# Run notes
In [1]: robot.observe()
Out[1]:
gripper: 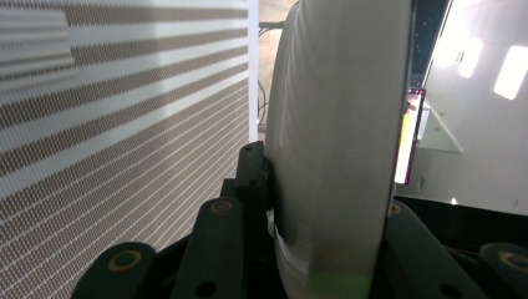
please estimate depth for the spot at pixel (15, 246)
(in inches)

5.8 inches

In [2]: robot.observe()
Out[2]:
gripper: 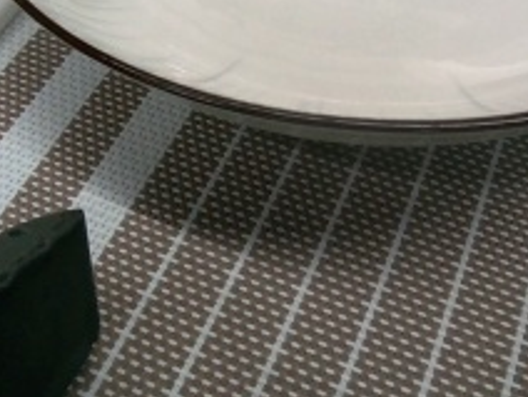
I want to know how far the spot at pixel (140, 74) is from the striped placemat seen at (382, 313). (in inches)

2.2 inches

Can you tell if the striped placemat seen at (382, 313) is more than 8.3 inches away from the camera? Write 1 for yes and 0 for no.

0

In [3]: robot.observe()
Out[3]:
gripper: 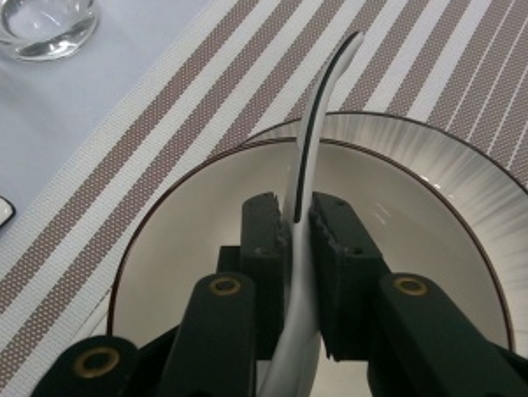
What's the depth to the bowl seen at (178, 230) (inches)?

4.9 inches

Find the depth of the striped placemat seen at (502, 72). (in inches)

9.0 inches

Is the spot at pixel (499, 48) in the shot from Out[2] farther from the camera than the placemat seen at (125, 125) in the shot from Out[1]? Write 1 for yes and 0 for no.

0

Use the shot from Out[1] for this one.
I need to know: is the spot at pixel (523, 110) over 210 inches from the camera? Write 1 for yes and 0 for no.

0

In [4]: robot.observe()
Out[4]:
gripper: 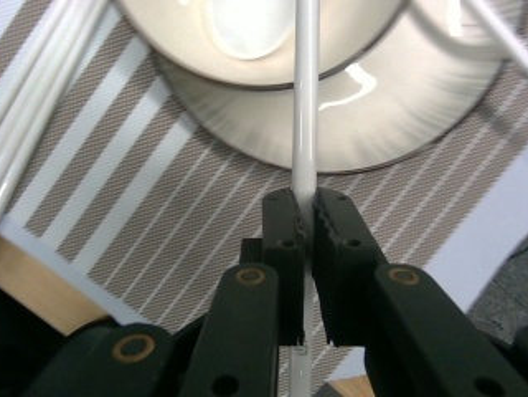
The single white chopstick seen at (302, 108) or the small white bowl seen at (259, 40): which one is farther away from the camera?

the small white bowl

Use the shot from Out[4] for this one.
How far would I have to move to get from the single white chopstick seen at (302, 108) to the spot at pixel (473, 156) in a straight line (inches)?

5.5 inches

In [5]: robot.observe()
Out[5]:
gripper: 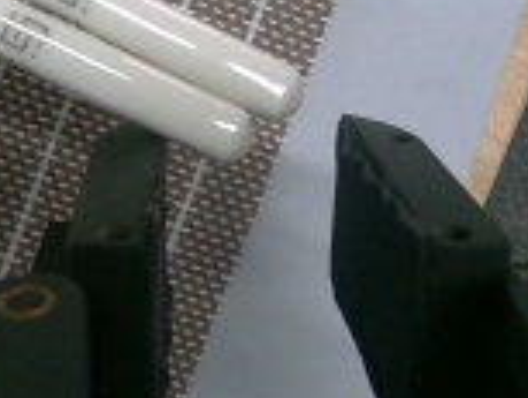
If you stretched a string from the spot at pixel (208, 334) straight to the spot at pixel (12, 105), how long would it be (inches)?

2.1 inches

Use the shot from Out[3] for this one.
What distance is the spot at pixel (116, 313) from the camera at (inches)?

4.2 inches

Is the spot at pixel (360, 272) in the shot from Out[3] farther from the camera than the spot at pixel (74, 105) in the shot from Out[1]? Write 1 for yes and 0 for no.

0

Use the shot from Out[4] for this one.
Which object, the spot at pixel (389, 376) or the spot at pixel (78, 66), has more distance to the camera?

the spot at pixel (78, 66)

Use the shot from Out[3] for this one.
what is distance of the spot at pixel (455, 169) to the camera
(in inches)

7.2 inches

